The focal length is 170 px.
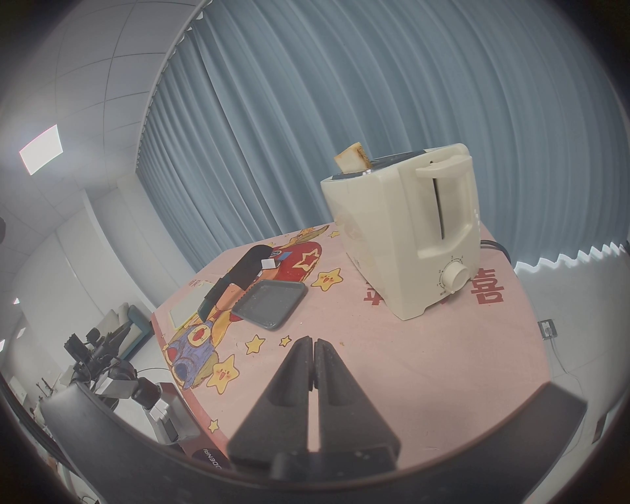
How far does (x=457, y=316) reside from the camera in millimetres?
145

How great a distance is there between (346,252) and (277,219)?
101.2 cm

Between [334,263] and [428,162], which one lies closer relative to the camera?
[428,162]

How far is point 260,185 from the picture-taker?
118.3 cm

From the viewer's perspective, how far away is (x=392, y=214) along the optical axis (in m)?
0.127

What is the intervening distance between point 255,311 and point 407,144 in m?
0.946

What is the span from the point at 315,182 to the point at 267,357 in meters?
1.017

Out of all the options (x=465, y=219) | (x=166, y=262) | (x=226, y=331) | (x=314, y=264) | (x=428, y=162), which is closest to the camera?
(x=428, y=162)

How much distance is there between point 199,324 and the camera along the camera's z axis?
359 mm

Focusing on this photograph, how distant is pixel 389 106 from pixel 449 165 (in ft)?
2.896

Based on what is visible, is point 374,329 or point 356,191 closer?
point 356,191

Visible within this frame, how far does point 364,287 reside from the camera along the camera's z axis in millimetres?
252

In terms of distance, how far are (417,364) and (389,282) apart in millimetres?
88

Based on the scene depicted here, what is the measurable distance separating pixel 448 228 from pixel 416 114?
869mm

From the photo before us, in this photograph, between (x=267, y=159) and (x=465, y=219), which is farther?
(x=267, y=159)

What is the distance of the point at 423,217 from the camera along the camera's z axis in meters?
0.133

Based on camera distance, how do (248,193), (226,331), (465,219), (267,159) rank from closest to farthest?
(465,219)
(226,331)
(267,159)
(248,193)

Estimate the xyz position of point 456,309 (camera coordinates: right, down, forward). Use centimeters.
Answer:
(15.9, 6.5, 15.2)

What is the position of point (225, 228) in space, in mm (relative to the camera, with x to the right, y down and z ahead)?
(-1006, -255, 1765)

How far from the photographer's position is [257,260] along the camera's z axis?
46.5 centimetres

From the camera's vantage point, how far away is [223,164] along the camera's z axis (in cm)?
124.4

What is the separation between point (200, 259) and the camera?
8.627 ft

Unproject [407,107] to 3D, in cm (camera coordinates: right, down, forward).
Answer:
(44.4, -69.2, 60.0)
